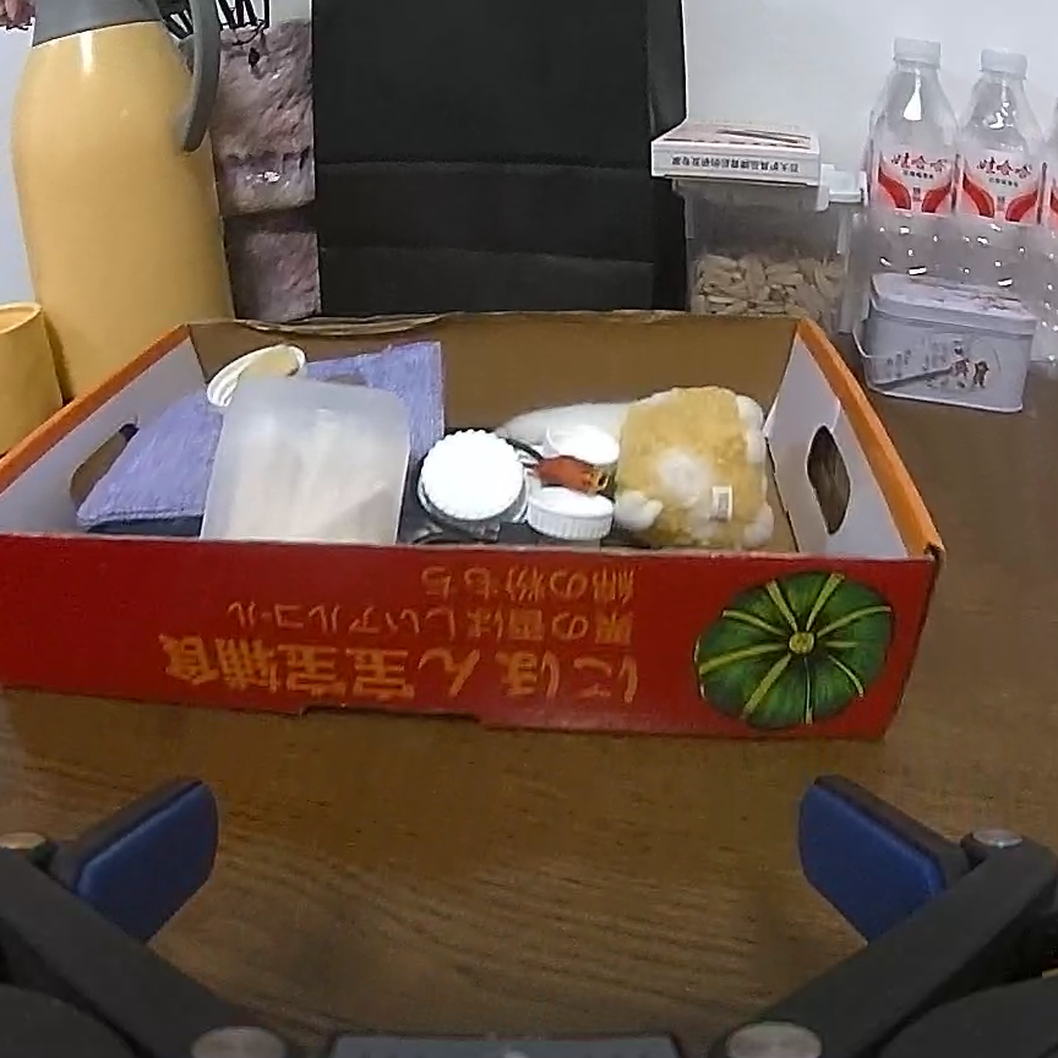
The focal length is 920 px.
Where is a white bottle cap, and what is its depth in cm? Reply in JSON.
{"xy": [557, 512], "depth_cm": 30.8}
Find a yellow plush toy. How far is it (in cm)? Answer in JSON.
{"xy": [693, 479], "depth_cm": 30.7}
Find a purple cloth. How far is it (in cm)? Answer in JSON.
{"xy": [162, 474], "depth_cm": 32.9}
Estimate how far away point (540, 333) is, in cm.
44.2
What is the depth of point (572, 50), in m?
0.507
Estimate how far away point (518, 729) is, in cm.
28.7
